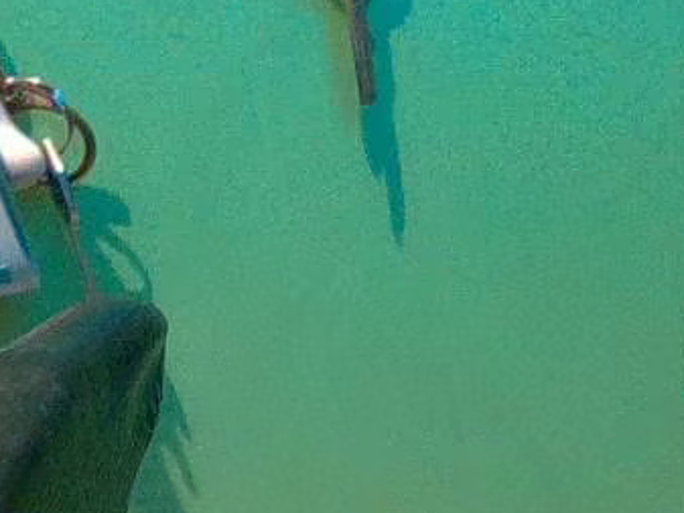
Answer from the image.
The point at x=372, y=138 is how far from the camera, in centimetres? 21.4cm or so.
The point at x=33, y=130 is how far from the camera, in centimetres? The depth is 19.0cm.
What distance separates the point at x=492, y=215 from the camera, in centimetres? Close to 22.9cm.
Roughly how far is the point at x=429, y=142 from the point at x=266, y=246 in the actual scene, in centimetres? Estimated: 5.0cm.
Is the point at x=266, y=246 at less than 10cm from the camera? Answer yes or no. No
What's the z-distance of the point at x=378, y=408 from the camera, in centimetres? About 24.3cm from the camera.
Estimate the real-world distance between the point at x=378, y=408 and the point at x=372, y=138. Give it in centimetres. I'd say 8.1cm.
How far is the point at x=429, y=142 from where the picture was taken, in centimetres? About 21.7cm.
